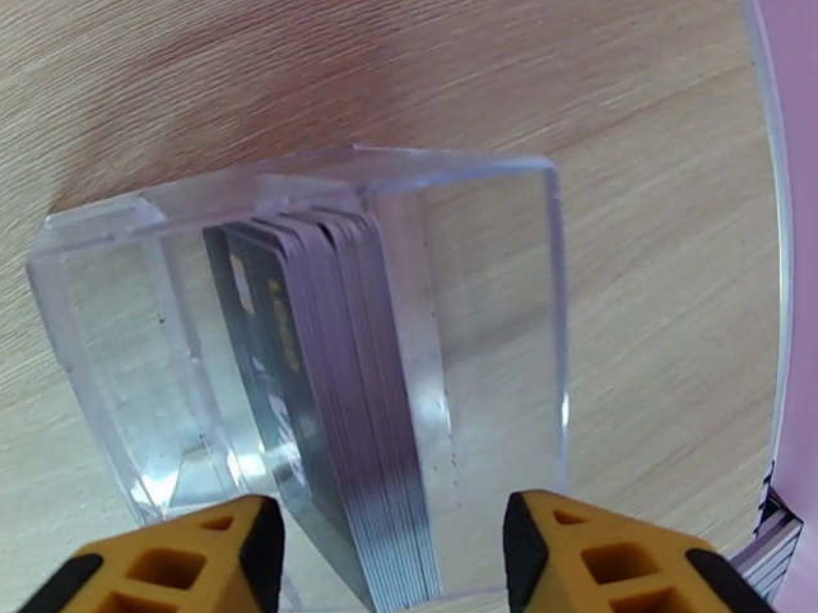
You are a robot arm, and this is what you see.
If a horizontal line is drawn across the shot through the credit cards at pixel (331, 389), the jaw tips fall below it.
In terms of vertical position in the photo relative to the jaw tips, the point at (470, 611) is further down.
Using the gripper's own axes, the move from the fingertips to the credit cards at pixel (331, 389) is 0.01 m left, 0.03 m up and 0.01 m forward.
